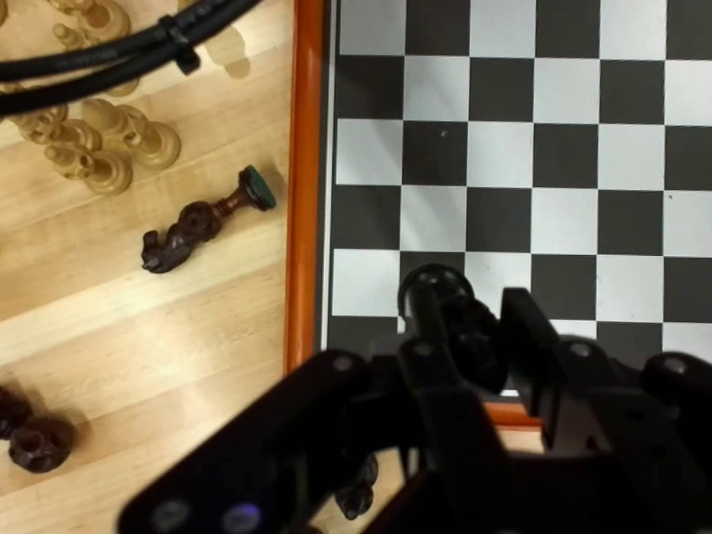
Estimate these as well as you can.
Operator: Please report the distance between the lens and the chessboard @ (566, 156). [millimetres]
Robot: Approximately 325 mm.
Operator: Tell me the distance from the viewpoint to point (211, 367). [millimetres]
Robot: Approximately 353 mm.
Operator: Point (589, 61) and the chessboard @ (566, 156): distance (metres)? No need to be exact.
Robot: Approximately 0.06 m.
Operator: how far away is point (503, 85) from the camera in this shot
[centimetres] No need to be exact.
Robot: Approximately 33 cm.
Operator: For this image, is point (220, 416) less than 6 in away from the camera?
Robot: No.
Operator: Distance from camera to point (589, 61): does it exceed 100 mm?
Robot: Yes.
